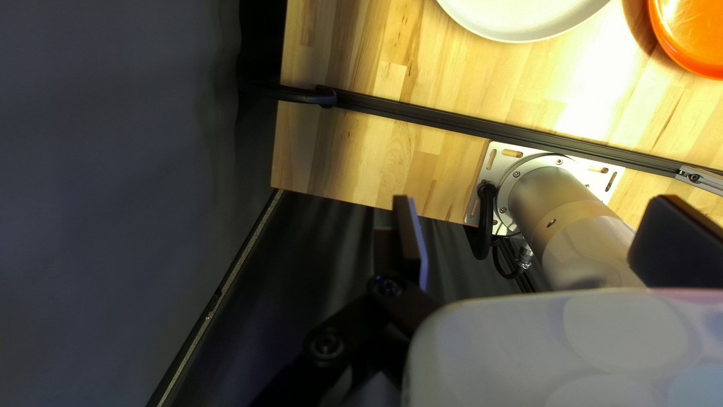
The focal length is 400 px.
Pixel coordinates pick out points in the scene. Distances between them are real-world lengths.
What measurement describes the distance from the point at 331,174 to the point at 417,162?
120mm

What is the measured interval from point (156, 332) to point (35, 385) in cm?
20.8

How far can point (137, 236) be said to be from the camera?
1.497ft

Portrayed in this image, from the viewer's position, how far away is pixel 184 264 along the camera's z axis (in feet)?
1.963

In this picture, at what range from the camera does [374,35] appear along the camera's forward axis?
482 mm

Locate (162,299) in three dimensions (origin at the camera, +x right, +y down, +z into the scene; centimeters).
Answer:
(-27.2, 11.8, 55.2)

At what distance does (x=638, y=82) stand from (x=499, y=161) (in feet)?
0.603

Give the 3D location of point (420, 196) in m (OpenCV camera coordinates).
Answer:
(0.086, -0.025, 0.574)

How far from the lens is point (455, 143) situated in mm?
535

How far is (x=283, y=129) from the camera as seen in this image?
1.775 ft

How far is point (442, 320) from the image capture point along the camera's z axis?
7.6 cm

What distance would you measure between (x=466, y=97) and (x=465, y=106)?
10 mm

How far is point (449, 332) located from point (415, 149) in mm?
485

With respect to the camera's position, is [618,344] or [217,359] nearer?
[618,344]

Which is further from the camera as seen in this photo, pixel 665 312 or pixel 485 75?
pixel 485 75

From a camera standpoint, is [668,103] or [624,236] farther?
[668,103]

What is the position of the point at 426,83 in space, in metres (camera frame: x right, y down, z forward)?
(0.083, -0.163, 0.504)

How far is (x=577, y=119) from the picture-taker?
51.3 cm

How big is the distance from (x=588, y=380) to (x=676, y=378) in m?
0.014

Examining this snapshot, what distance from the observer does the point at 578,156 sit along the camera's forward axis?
1.729 ft

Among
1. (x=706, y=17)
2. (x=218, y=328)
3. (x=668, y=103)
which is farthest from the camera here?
(x=218, y=328)

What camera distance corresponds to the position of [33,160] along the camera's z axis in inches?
11.58

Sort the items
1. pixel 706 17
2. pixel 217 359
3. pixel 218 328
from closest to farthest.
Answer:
pixel 706 17 → pixel 217 359 → pixel 218 328
